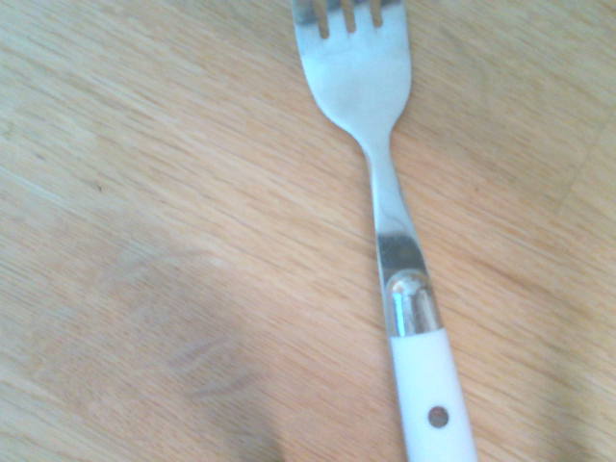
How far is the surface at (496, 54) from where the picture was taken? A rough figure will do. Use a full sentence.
The surface at (496, 54) sits 6 in from the camera.
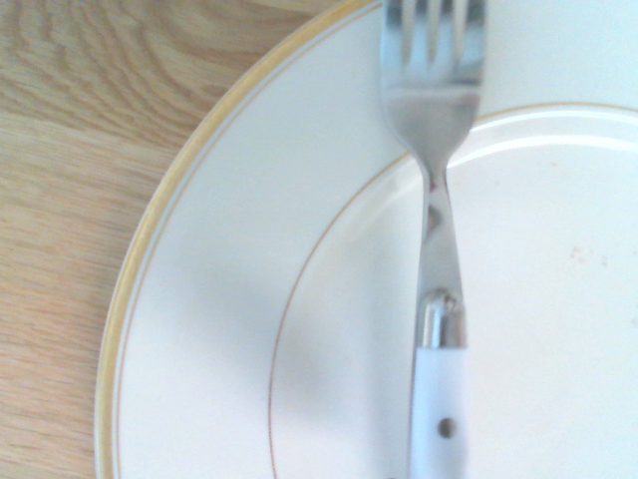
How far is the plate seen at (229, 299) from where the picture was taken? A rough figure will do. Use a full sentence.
The plate seen at (229, 299) sits 6 in from the camera.
